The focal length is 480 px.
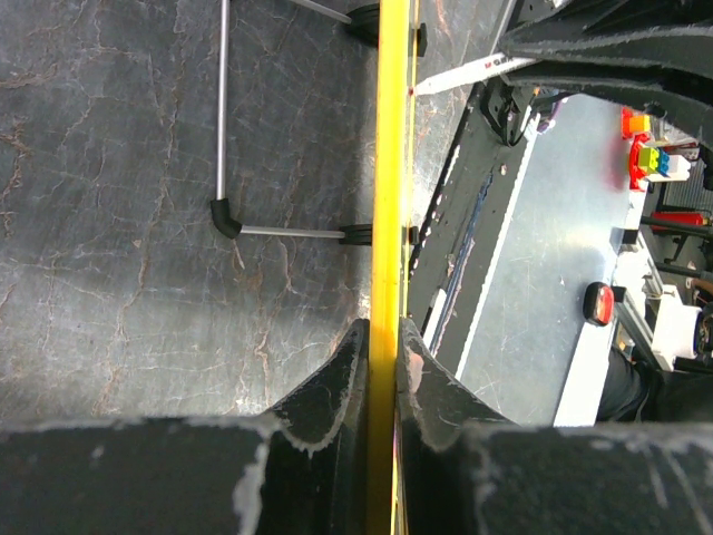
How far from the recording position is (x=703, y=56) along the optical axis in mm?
186

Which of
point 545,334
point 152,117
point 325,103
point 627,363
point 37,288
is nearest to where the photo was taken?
point 37,288

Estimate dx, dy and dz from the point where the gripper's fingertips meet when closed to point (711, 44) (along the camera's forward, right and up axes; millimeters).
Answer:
(33, 134, 108)

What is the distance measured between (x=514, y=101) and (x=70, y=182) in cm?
43.2

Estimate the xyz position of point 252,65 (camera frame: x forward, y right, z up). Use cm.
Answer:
(30.2, -6.4, 12.5)

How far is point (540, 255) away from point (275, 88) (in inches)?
16.53

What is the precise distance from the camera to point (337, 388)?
0.094 metres

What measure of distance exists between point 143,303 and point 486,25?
0.418 meters

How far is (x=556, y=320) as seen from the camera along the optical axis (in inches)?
25.95

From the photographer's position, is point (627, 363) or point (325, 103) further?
point (627, 363)

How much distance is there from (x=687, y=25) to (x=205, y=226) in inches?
10.29

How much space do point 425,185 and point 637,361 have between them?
86.9cm

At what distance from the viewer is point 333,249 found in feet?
1.187

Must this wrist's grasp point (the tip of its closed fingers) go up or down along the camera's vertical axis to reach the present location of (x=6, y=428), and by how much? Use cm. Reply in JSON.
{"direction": "down", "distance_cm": 5.5}

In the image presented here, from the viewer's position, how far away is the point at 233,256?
0.305m

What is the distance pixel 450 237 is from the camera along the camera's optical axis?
0.465 metres

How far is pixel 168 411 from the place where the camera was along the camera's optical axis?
11.19 inches

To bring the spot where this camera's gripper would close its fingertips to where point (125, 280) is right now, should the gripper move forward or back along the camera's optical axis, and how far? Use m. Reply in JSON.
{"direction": "forward", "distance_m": 0.112}

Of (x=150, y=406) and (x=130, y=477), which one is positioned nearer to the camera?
(x=130, y=477)

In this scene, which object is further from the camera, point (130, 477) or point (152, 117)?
point (152, 117)

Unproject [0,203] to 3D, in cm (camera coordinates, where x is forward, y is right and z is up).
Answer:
(22.3, -15.8, 2.8)

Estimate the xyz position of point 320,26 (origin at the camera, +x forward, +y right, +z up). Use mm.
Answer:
(336, -25, 167)

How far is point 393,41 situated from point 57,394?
0.779 feet

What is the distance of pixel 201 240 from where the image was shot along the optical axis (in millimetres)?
289

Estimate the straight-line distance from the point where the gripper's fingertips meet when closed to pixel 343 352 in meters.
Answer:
0.035

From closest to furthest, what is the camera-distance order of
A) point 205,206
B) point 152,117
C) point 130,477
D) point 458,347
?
point 130,477
point 152,117
point 205,206
point 458,347

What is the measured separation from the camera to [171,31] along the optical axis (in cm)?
26.6
